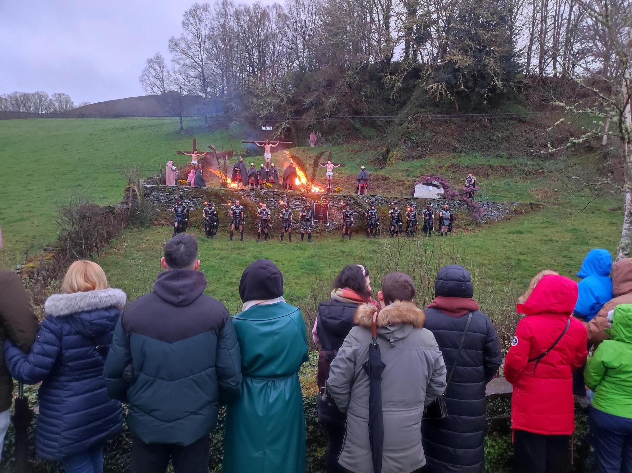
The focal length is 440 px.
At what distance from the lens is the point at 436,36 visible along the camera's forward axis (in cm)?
2878

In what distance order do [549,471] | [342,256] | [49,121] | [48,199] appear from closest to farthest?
[549,471] → [342,256] → [48,199] → [49,121]

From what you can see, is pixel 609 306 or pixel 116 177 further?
pixel 116 177

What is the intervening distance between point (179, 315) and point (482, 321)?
1.72m

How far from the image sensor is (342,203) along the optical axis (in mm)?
17828

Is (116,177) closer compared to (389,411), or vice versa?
(389,411)

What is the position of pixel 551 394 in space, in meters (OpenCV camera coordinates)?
(1.43, 0.96, 2.67)

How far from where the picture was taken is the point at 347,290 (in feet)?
8.82

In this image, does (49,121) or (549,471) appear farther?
(49,121)

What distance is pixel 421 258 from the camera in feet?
20.9

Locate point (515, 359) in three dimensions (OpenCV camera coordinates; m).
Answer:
(1.18, 0.72, 2.60)

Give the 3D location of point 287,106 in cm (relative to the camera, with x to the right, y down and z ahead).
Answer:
(-228, -1027, 3472)

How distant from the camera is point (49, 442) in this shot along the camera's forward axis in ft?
7.86

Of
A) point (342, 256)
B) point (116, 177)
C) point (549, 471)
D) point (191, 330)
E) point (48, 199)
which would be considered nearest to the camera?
point (191, 330)

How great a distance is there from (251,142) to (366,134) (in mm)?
12746

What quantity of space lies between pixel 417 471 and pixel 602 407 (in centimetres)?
118

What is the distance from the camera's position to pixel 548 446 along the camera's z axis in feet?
9.22

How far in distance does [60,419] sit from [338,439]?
62.5 inches

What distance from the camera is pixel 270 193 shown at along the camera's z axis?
1788 cm

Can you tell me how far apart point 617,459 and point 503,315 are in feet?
9.19

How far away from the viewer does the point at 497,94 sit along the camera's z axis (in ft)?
94.7

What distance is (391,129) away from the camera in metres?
30.7

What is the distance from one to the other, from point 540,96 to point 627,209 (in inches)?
836
